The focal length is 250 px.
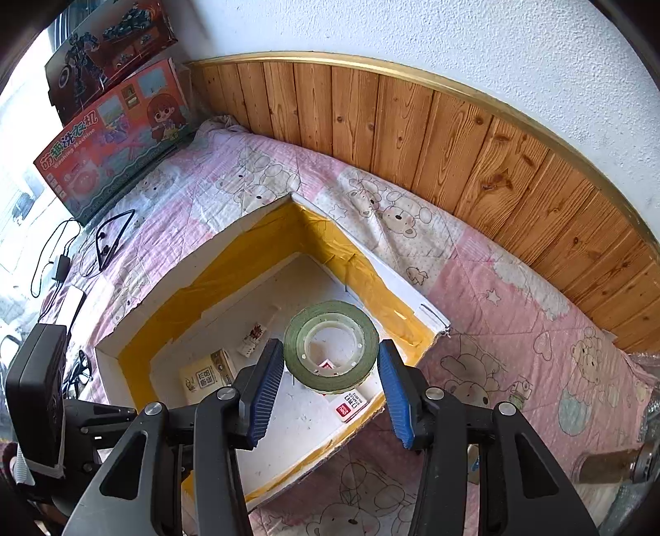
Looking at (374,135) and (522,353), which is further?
(374,135)

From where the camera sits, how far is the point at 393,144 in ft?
1.262

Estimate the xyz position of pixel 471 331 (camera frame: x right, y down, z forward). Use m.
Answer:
(0.197, 0.072, 0.309)

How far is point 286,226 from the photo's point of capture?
1.016ft

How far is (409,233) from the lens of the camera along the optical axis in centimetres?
39.1

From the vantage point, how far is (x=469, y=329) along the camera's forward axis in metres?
0.310

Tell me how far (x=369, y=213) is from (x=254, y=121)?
0.408 meters

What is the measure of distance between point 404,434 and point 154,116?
2.796 ft

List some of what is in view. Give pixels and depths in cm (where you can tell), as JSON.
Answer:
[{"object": "pink bear-print quilt", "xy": [264, 173], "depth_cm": 47.5}, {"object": "green tape roll", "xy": [331, 346]}]

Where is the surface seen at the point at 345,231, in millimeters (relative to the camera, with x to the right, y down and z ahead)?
(15, -47, 243)

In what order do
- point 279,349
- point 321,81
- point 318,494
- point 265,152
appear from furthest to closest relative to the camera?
point 265,152, point 321,81, point 318,494, point 279,349

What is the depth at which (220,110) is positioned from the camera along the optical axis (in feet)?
1.857

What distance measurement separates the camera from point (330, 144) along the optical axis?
0.471 m

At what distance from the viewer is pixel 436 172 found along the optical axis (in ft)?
1.232

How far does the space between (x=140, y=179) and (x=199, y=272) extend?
1.702 ft

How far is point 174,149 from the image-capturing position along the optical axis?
0.575 m

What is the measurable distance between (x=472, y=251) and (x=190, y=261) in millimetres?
404

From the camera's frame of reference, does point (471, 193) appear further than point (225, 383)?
Yes
